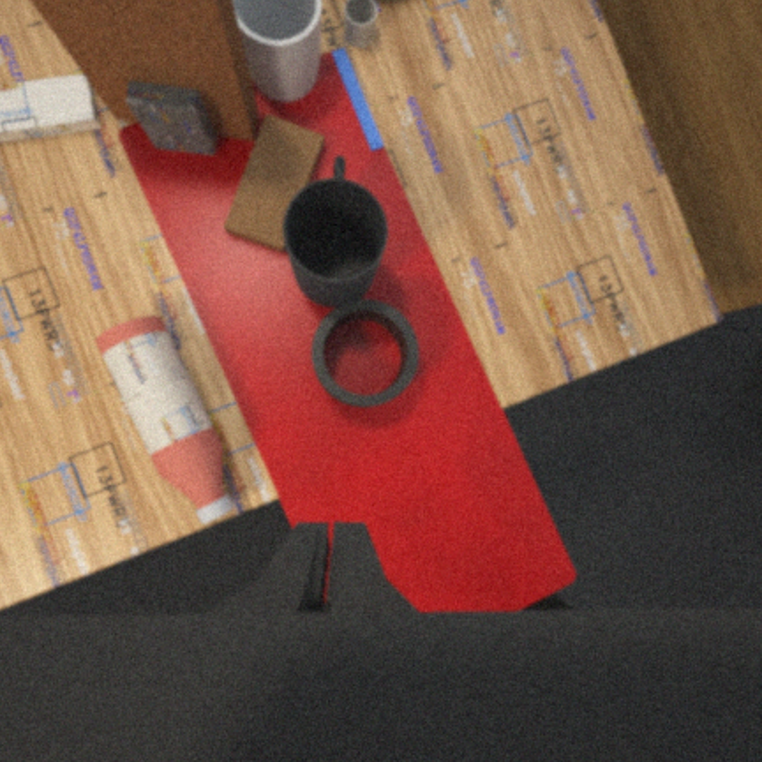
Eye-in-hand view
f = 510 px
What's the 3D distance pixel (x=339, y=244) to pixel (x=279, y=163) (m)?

roughly 0.094 meters

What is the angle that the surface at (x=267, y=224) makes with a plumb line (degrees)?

roughly 90 deg

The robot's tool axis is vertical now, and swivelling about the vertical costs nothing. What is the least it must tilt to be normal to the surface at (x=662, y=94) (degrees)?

roughly 90 deg

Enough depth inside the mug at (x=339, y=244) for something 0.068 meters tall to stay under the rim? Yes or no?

yes

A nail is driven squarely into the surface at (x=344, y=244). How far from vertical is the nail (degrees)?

roughly 1 deg

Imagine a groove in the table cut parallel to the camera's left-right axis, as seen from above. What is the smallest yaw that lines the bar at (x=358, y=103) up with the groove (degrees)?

roughly 68 deg

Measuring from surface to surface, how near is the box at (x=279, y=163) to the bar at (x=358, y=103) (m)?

roughly 0.042 meters

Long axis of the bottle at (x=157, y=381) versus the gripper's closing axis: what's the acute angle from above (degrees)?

roughly 65 deg

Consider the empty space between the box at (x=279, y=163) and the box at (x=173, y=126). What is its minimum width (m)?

roughly 0.036 meters

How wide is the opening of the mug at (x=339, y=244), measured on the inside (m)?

roughly 0.079 meters

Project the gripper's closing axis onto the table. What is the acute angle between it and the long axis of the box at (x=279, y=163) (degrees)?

roughly 71 deg

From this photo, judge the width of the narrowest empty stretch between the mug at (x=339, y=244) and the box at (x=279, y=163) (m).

roughly 0.010 meters

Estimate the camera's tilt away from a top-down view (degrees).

roughly 7 deg

